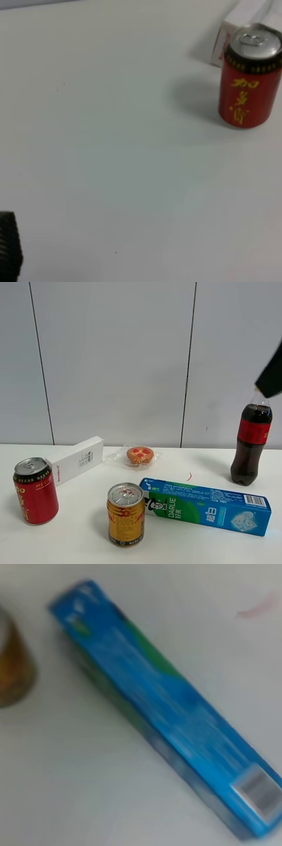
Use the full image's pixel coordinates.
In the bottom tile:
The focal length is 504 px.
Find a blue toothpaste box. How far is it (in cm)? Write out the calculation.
Position in the image: (171, 706)
Opposite edges: (58, 598), (277, 825)
Size in the image = sqrt((277 - 58)^2 + (825 - 598)^2) = 315 px
True size: about 22.8 cm
Depth = focal length * true size / size in the image = 504 * 22.8 / 315 = 36.5 cm
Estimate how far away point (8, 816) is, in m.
0.40
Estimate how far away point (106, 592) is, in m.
0.46
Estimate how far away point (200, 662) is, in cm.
43.6
